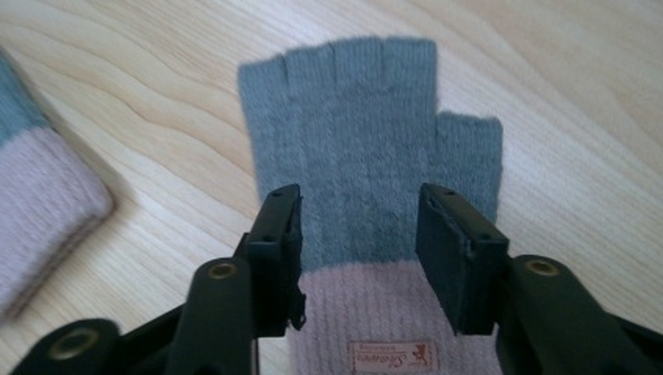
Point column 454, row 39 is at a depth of 16 cm.
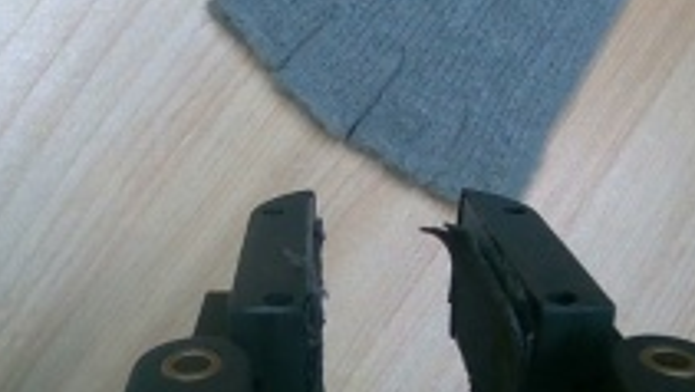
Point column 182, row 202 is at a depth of 18 cm.
